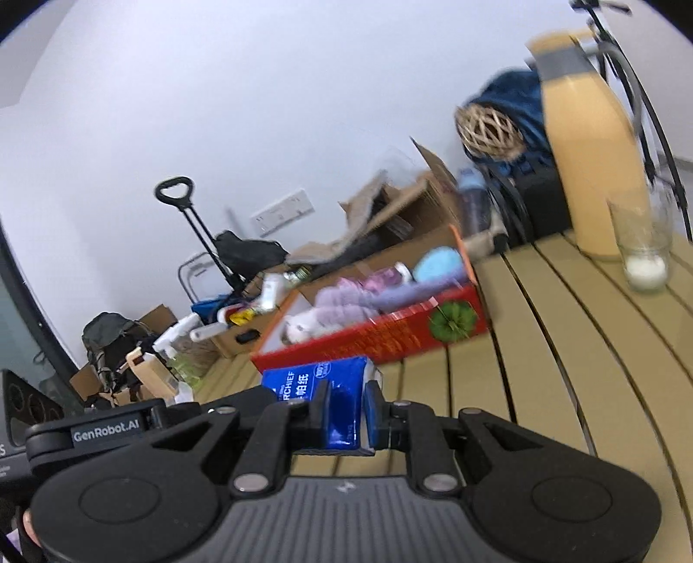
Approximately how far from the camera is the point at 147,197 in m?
1.21

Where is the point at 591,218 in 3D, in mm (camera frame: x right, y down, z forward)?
(322, -125, 325)

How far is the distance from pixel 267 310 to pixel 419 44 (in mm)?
945

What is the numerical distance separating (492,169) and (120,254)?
68.33 inches

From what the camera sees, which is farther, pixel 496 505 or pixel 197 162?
pixel 197 162

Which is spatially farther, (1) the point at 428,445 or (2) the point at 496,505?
(1) the point at 428,445

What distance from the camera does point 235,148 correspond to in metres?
1.05

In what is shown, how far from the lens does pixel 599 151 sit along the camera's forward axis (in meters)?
0.26

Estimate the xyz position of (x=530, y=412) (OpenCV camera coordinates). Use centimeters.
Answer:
(15.7, 8.6, 23.7)

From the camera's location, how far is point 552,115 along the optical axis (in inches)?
11.67

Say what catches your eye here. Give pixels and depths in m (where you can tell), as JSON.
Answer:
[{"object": "glass", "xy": [645, 251]}, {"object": "jug", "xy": [589, 147], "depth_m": 0.268}, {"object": "plush toys", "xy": [346, 298], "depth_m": 0.467}]

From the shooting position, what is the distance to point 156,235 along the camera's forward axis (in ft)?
4.27

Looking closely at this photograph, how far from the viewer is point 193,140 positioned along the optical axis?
1053 millimetres

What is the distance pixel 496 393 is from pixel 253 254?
0.90 metres

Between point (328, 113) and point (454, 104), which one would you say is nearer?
point (454, 104)

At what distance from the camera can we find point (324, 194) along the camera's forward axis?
3.564ft

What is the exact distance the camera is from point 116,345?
4.428 ft

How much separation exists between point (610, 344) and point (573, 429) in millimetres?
107
